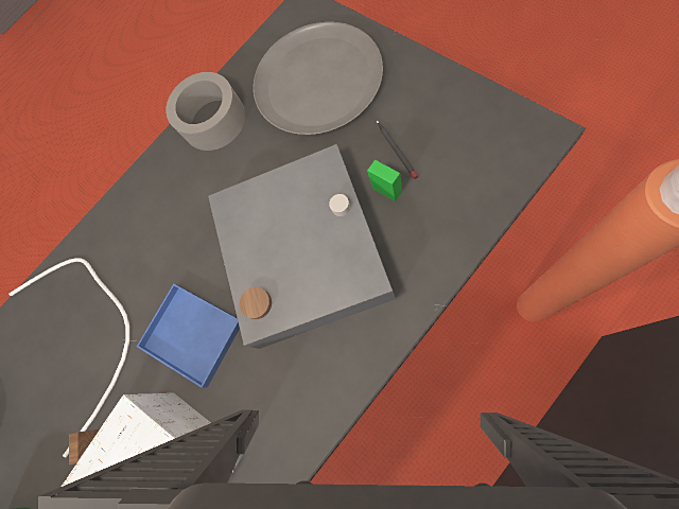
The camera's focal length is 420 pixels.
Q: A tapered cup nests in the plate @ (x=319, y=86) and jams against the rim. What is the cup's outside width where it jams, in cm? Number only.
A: 20
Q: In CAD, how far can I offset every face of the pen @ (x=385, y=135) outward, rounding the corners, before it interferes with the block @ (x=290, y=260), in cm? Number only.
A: 7
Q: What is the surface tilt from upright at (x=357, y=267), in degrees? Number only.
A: 90
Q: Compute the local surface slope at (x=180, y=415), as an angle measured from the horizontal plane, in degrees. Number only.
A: 90
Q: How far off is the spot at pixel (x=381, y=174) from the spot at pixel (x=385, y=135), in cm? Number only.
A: 10
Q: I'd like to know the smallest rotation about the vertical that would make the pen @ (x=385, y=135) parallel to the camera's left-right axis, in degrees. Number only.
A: 62
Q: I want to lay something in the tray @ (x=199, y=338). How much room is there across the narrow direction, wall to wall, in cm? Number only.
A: 9
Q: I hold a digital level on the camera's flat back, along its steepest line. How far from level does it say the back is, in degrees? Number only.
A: 20
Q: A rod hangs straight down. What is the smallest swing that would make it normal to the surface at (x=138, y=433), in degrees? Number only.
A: 0
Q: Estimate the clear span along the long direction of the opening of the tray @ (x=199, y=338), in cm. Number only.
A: 11
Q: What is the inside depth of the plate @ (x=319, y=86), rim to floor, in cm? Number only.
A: 1
